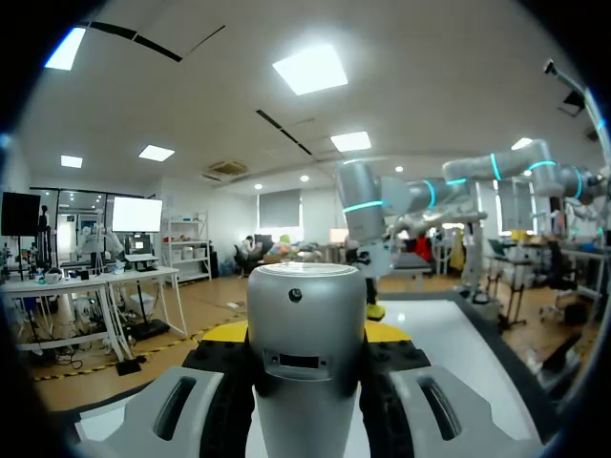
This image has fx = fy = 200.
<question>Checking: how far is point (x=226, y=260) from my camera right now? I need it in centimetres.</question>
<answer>540.6 centimetres</answer>
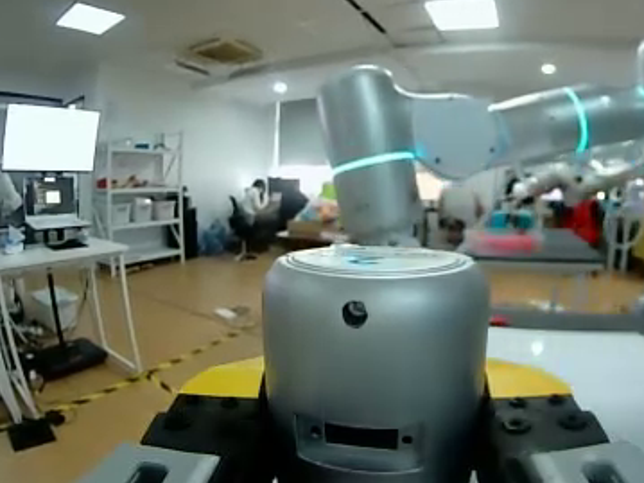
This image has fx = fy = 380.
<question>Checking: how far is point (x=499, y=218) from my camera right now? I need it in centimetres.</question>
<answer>190.2 centimetres</answer>
